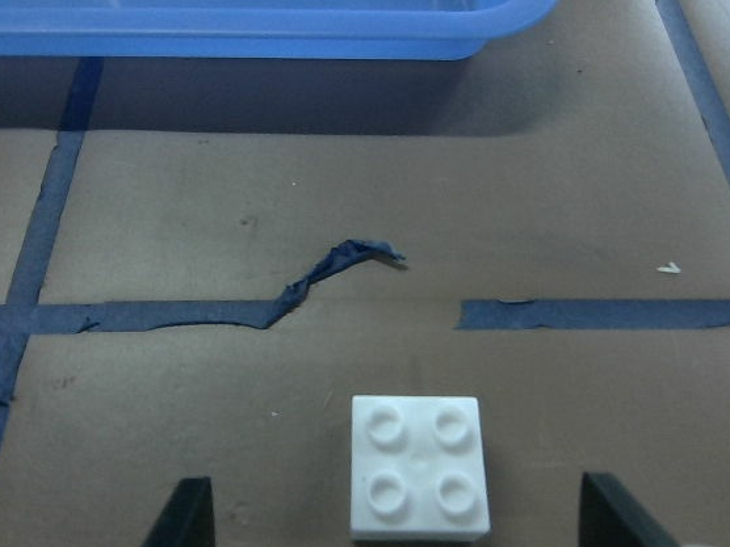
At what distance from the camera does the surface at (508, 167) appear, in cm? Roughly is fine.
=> About 22 cm.
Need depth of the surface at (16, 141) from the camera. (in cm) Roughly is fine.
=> 22 cm, roughly.
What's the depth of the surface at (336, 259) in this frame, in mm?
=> About 197 mm.
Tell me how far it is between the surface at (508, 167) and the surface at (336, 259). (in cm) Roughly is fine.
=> About 7 cm, straight-line.
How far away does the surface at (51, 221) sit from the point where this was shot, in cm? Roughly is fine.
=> Maybe 20 cm.
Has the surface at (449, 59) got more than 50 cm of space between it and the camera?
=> No
